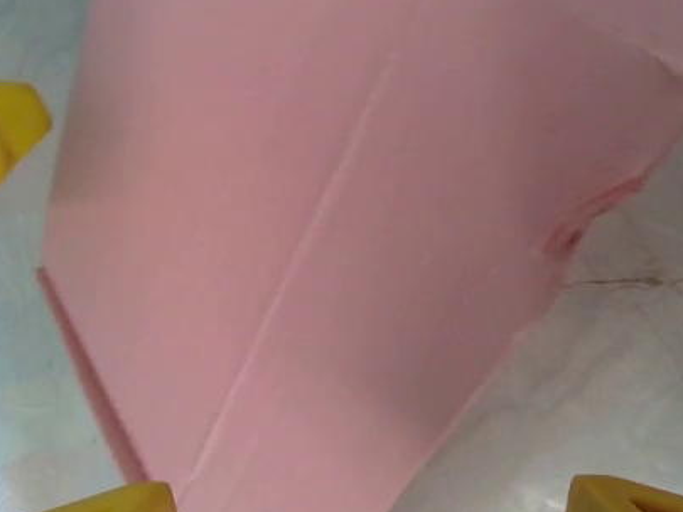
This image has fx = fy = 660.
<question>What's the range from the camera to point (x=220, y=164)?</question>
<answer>0.136 m.</answer>
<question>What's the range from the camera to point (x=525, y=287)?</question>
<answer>0.092 m.</answer>
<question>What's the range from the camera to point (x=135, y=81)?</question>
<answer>0.157 m.</answer>
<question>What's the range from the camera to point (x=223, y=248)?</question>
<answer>0.138 m.</answer>
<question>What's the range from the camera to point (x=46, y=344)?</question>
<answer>0.345 m.</answer>
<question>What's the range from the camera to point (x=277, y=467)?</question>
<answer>0.132 m.</answer>
